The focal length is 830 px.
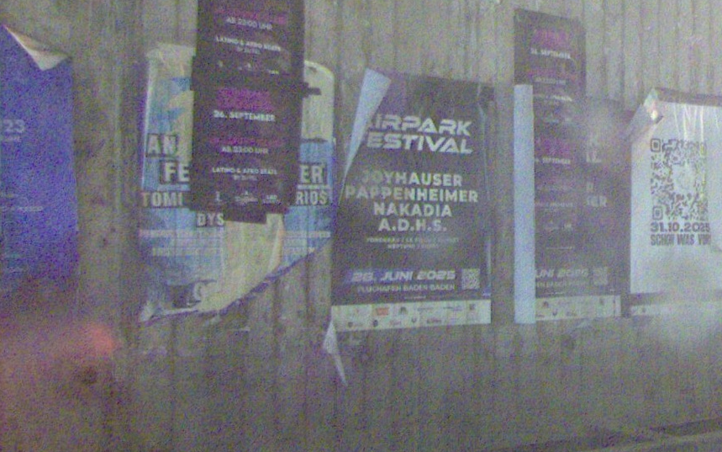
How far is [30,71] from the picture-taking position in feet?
8.23

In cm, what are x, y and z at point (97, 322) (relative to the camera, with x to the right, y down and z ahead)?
(-73, 27, 254)

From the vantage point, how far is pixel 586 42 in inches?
125

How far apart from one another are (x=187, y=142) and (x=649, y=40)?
1.92 metres

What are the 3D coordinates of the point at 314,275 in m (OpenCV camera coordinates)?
(-0.14, 0.15, 2.73)

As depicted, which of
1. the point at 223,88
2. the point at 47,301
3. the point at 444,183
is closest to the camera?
the point at 47,301

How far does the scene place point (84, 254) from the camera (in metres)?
2.53

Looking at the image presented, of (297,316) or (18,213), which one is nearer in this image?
(18,213)

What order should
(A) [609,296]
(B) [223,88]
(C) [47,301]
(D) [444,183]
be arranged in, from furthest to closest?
(A) [609,296]
(D) [444,183]
(B) [223,88]
(C) [47,301]

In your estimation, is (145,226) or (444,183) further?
(444,183)

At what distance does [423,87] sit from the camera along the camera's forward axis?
2.86m

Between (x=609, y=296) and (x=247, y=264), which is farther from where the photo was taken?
(x=609, y=296)

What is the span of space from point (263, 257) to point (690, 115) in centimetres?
190

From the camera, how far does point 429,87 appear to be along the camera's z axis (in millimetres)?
2853

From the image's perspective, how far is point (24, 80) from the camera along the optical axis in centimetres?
251

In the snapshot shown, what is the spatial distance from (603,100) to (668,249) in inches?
26.4

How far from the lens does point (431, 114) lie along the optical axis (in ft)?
9.43

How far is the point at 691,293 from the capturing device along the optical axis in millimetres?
3328

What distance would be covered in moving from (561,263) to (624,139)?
590mm

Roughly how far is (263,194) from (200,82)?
364 millimetres

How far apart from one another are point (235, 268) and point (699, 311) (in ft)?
6.52

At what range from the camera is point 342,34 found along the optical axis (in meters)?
2.77

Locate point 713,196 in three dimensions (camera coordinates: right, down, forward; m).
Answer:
(1.52, -0.13, 3.39)
